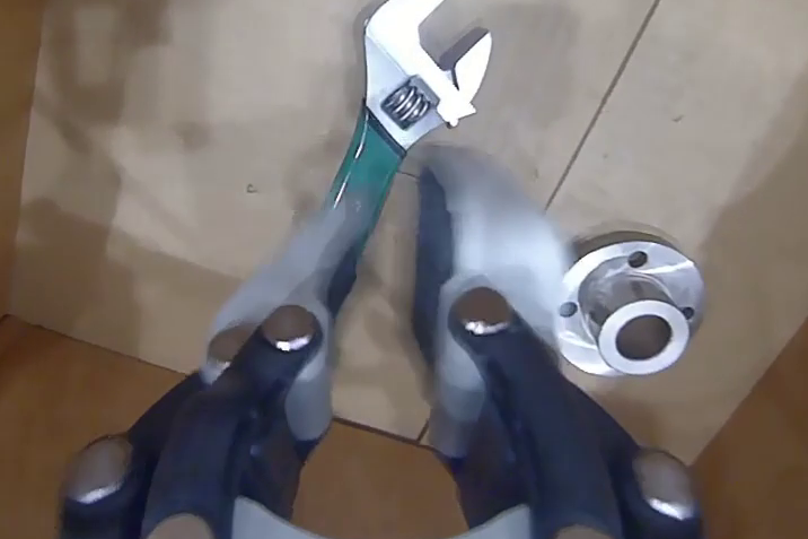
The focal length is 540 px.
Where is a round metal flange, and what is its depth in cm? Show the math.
Location: (633, 295)
Opposite edges: (614, 375), (648, 232)
Span in the image = sqrt((648 - 614)^2 + (375 - 232)^2) = 147 px
Physical span ≈ 5.1 cm
Distance = focal length * physical span / span in the image = 540 * 5.1 / 147 = 18.7 cm
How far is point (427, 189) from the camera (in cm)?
18.4
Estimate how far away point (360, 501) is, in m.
0.198
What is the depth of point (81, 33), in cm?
17.3
